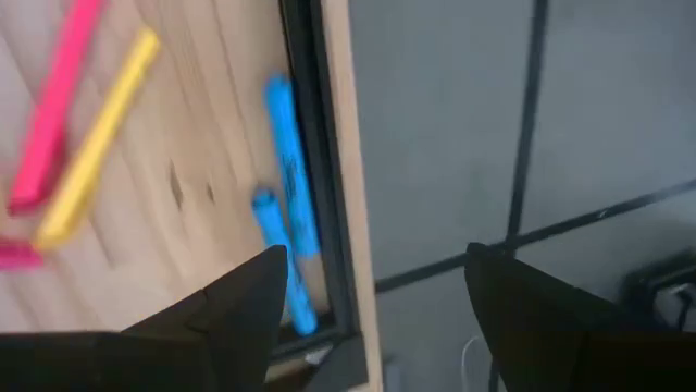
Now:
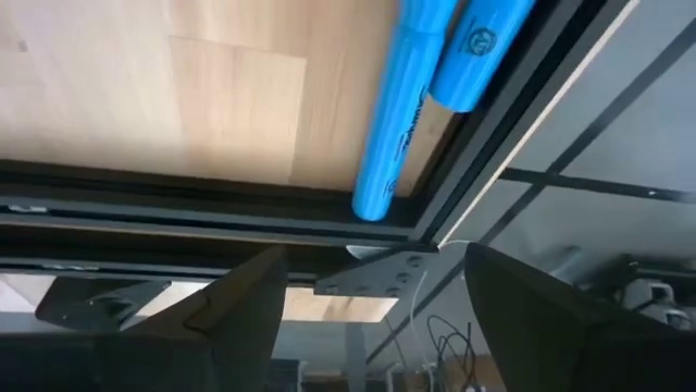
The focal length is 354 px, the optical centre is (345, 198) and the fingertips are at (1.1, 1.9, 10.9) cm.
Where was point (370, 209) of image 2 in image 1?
[306, 326]
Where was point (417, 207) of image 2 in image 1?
[333, 312]
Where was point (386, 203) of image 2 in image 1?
[313, 317]
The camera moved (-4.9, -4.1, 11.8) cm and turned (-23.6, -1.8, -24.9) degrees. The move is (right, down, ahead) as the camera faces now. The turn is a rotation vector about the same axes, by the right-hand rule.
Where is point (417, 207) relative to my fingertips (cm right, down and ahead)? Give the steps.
In image 1: (333, 312)
Lens distortion: small
Corrected for the turn = (333, 312) rotated by (23.6, 1.8, 24.9) degrees = (330, 154)
Parallax in x = 330 − 417 = -87 px
Pixels from centre = 330 − 345 = -15 px
Depth = (focal length × move right − pixels from centre × move ahead) ÷ parallax = (354 × (-4.9) − (-15) × 11.8) ÷ (-87) = (-1734.6 − (-177)) ÷ (-87) = -1557.6 ÷ (-87) = 17.9 cm
Right of the camera = (x − centre x) × depth ÷ focal length = (417 − 345) × 17.9 ÷ 354 = 3.6 cm
Down from the camera = (y − centre y) × depth ÷ focal length = (207 − 198) × 17.9 ÷ 354 = 0.5 cm
From the fingertips = (right, down, depth) − fingertips = (3.6, 0.5, 17.9) − (1.1, 1.9, 10.9) = (2.5, -1.4, 7.0) cm
Between the fingers? no
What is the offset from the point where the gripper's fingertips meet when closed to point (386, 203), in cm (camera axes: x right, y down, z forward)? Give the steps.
In image 1: (313, 317)
Lens distortion: small
Corrected for the turn = (313, 317) rotated by (23.6, 1.8, 24.9) degrees = (311, 150)
Parallax in x = 311 − 386 = -75 px
Pixels from centre = 311 − 345 = -34 px
Depth = (focal length × move right − pixels from centre × move ahead) ÷ parallax = (354 × (-4.9) − (-34) × 11.8) ÷ (-75) = (-1734.6 − (-401.2)) ÷ (-75) = -1333.4 ÷ (-75) = 17.8 cm
Right of the camera = (x − centre x) × depth ÷ focal length = (386 − 345) × 17.8 ÷ 354 = 2.1 cm
Down from the camera = (y − centre y) × depth ÷ focal length = (203 − 198) × 17.8 ÷ 354 = 0.3 cm
From the fingertips = (right, down, depth) − fingertips = (2.1, 0.3, 17.8) − (1.1, 1.9, 10.9) = (1.0, -1.6, 6.9) cm
Between the fingers? no
